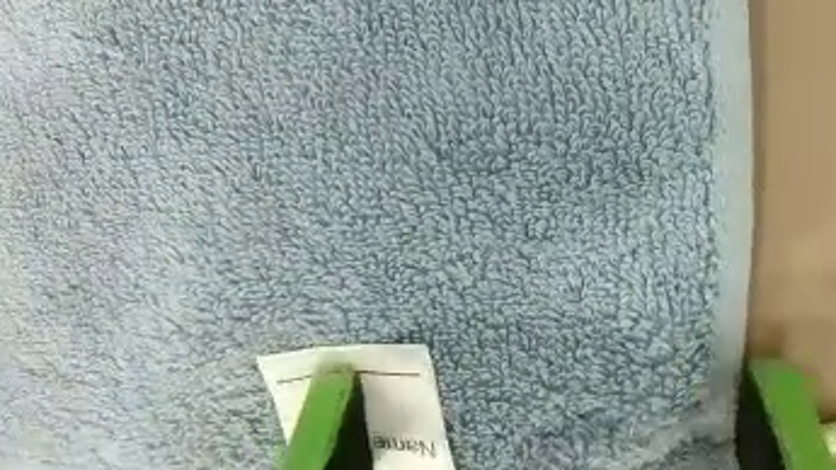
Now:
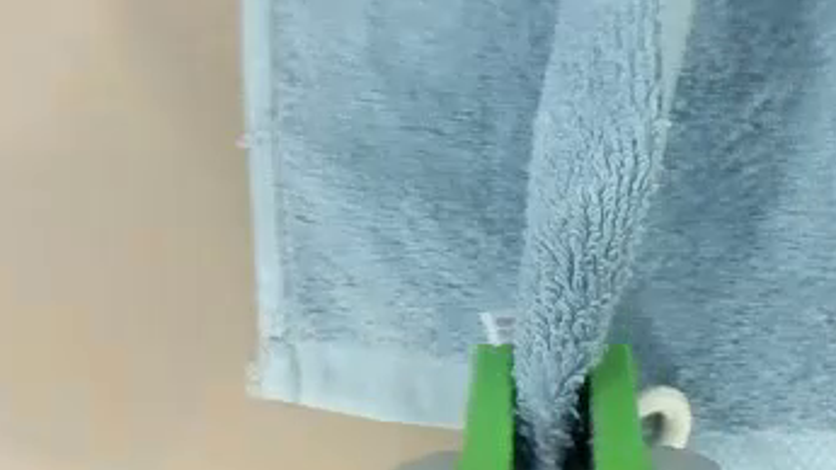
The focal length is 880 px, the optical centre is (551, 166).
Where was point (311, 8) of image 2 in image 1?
out of view
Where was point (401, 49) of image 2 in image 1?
out of view
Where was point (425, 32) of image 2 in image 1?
out of view
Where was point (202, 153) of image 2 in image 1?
out of view
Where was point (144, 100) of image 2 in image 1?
out of view
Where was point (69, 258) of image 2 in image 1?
out of view
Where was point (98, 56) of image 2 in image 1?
out of view
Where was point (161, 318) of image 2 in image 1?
out of view
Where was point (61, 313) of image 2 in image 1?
out of view
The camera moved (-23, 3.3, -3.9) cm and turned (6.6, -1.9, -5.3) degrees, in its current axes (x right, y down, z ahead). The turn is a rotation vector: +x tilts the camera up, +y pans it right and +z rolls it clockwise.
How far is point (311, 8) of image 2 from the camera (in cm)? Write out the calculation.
In image 1: out of view, so can't triangulate
Depth ≈ 18.9 cm
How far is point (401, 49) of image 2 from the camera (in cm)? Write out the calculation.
In image 1: out of view, so can't triangulate
Depth ≈ 18.9 cm
